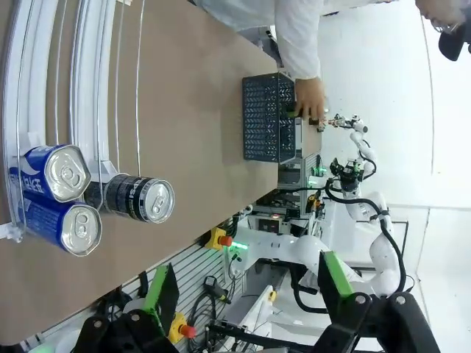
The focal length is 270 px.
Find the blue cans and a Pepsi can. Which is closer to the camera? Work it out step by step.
Blue cans: pixel (62, 173), depth ≈ 20.0 cm
Pepsi can: pixel (140, 198), depth ≈ 29.8 cm
Comparison: 20.0 < 29.8
Closer to the camera: blue cans
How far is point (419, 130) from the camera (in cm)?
343.1
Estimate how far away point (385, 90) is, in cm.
352.2
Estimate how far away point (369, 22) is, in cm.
331.7
